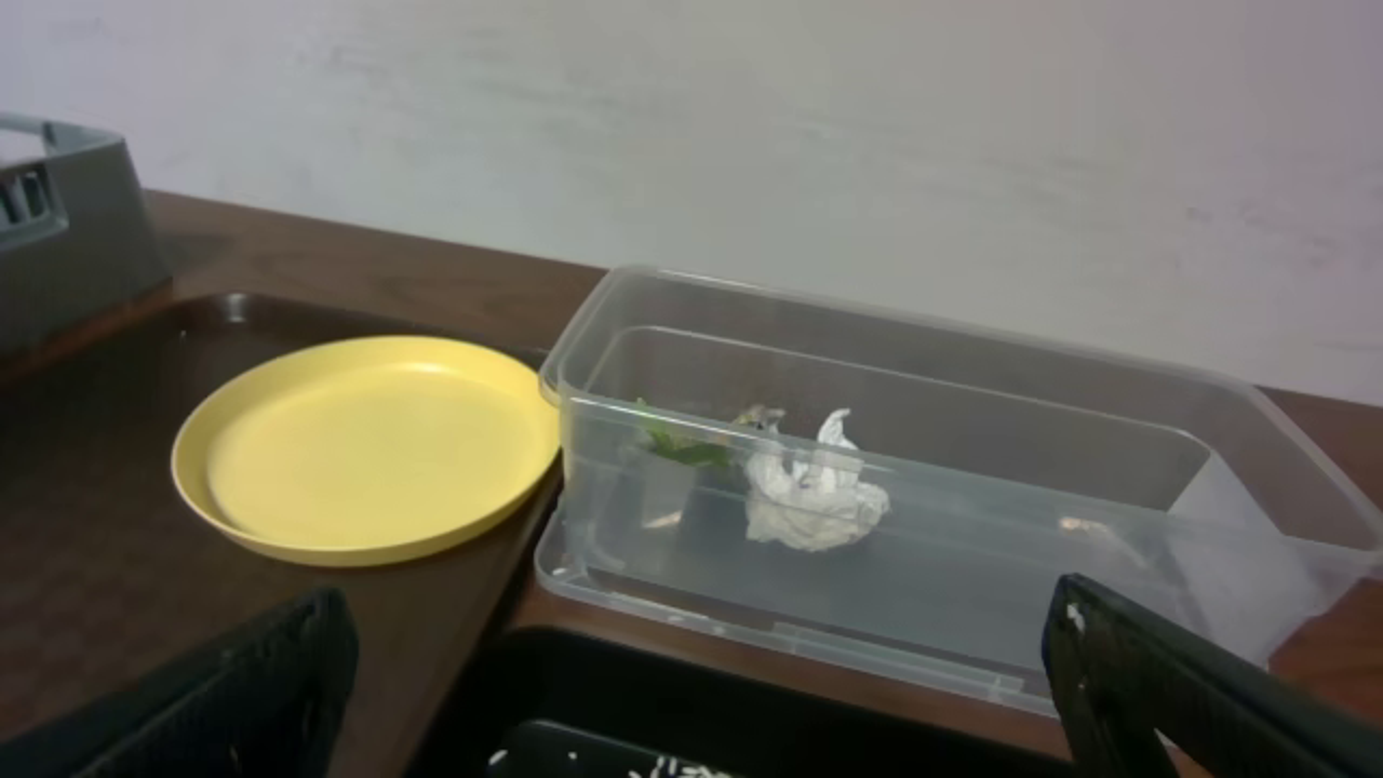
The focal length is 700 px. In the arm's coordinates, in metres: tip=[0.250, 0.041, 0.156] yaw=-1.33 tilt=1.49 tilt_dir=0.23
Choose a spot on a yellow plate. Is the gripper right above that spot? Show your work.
Yellow plate: at (372, 446)
Spot straight below the gripper: below the image
Gap right in the image ≈ -0.156 m
Gap up in the image ≈ 0.242 m
Image right, in the arm's axes = (cos(yaw), sin(yaw)) = (cos(-1.33), sin(-1.33)) = (0.238, -0.971)
Image up, in the arm's axes = (-sin(yaw), cos(yaw)) = (0.971, 0.238)
Move = gap right * image right + gap up * image up = -0.156 * (0.238, -0.971) + 0.242 * (0.971, 0.238) = (0.198, 0.209) m
Target = tip + move = (0.250, 0.041) + (0.198, 0.209) = (0.448, 0.250) m
Distance to move = sqrt(0.198^2 + 0.209^2) = 0.288 m
Lined up (within 0.02 m)? 0.288 >= 0.02, so no
